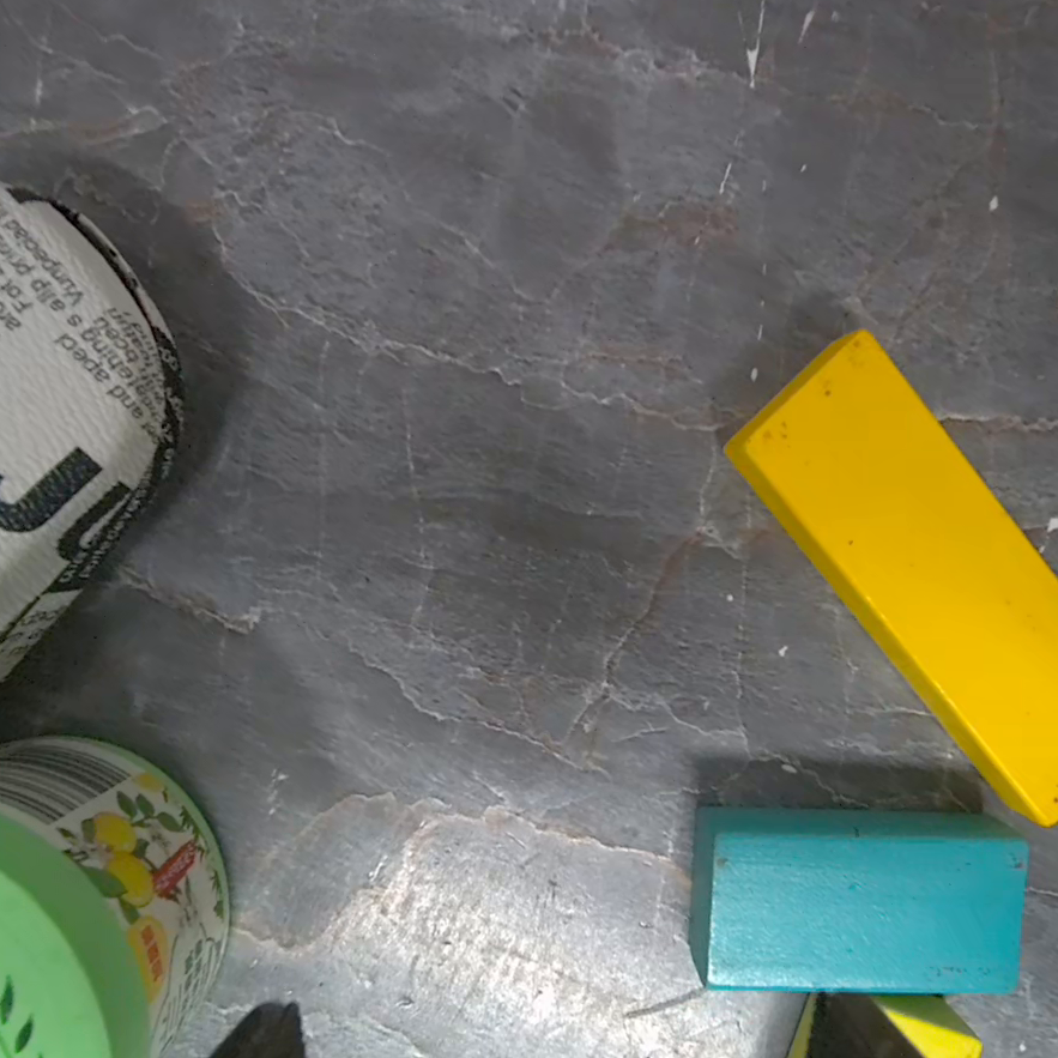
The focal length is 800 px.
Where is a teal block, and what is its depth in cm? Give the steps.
Location: (877, 904)
Opposite edges: (693, 897), (1023, 905)
Span in the image = sqrt((1023 - 693)**2 + (905 - 897)**2) = 330 px
Real span ~ 6.3 cm
Depth = focal length * real span / span in the image = 800 * 6.3 / 330 = 15.3 cm
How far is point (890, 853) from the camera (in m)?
0.151
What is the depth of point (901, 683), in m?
0.164
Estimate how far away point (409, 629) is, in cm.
15.7
